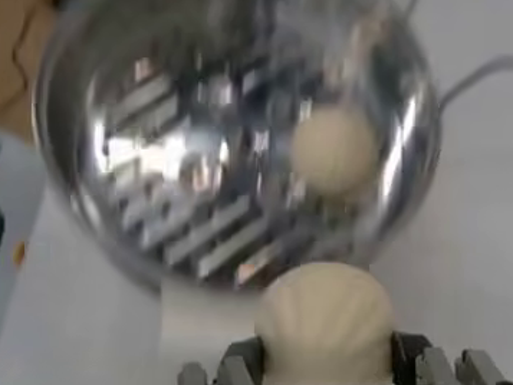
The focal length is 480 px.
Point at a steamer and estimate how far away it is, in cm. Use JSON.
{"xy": [236, 138], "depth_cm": 41.2}
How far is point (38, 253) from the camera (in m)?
0.505
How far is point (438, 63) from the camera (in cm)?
65.0
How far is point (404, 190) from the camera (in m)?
0.367
